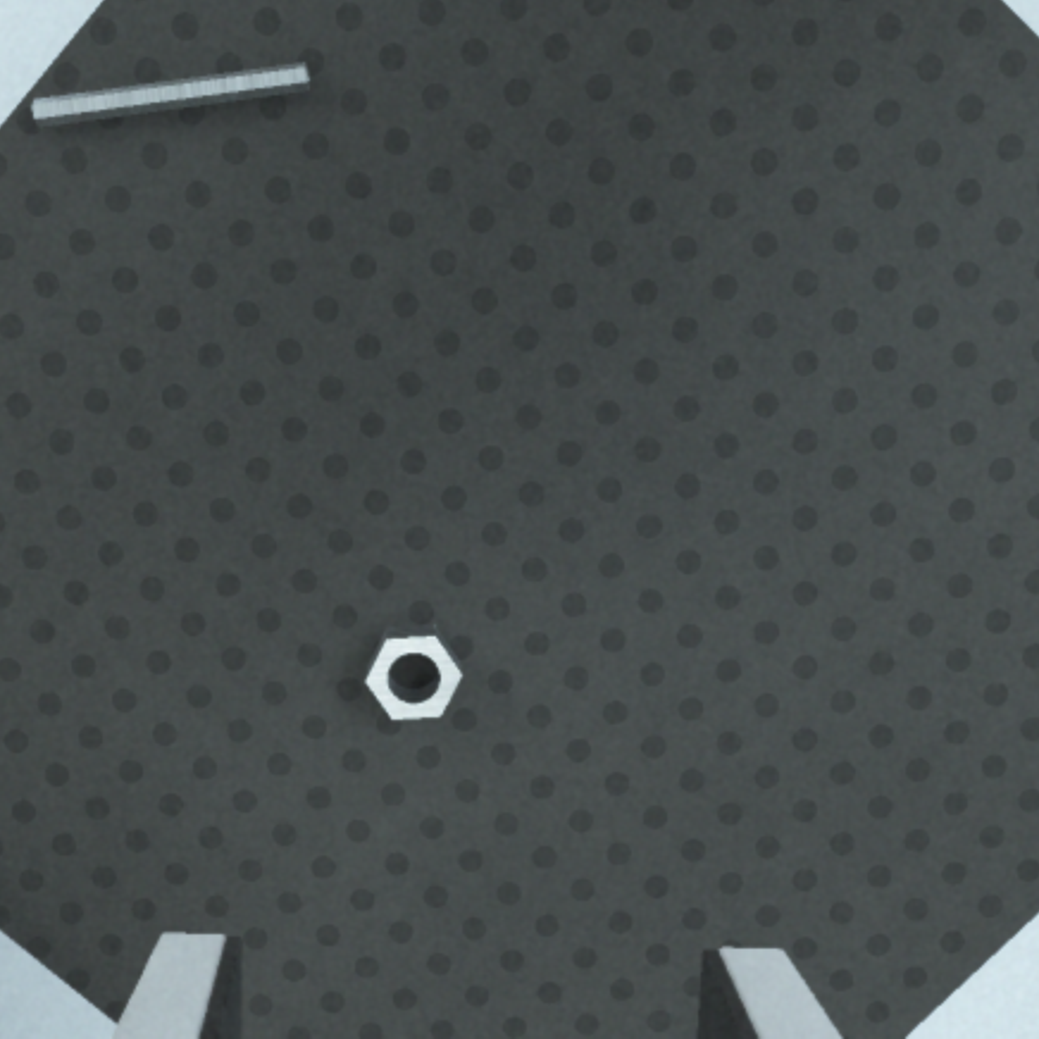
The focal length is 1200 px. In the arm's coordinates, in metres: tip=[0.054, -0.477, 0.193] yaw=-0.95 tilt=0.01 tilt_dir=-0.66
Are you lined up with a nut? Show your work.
Nut: pixel (422, 697)
Where the gripper would land: (437, 671)
Offset right in the picture ~ -0.003 m
Offset up in the picture ~ -0.004 m
Picture right, in the arm's axes = (cos(yaw), sin(yaw)) = (cos(-0.95), sin(-0.95)) = (0.582, -0.813)
Picture up, in the arm's axes = (-sin(yaw), cos(yaw)) = (0.813, 0.582)
Move = offset right * picture right + offset up * picture up = -0.003 * (0.582, -0.813) + (-0.004) * (0.813, 0.582) = (-0.005, 0.000) m
Goal = tip + move = (0.054, -0.477) + (-0.005, 0.000) = (0.049, -0.477) m
Distance to move = sqrt((-0.005)**2 + 0.000**2) = 0.005 m
Lined up (within 0.02 m)? 0.005 < 0.02, so yes
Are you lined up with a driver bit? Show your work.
Driver bit: pixel (172, 94)
Where the gripper would land: (437, 671)
Offset right in the picture ~ -0.060 m
Offset up in the picture ~ 0.130 m
Picture right, in the arm's axes = (cos(yaw), sin(yaw)) = (cos(-0.95), sin(-0.95)) = (0.582, -0.813)
Picture up, in the arm's axes = (-sin(yaw), cos(yaw)) = (0.813, 0.582)
Move = offset right * picture right + offset up * picture up = -0.060 * (0.582, -0.813) + 0.130 * (0.813, 0.582) = (0.071, 0.124) m
Goal = tip + move = (0.054, -0.477) + (0.071, 0.124) = (0.125, -0.353) m
Distance to move = sqrt(0.071**2 + 0.124**2) = 0.143 m
Lined up (within 0.02 m)? 0.143 >= 0.02, so no
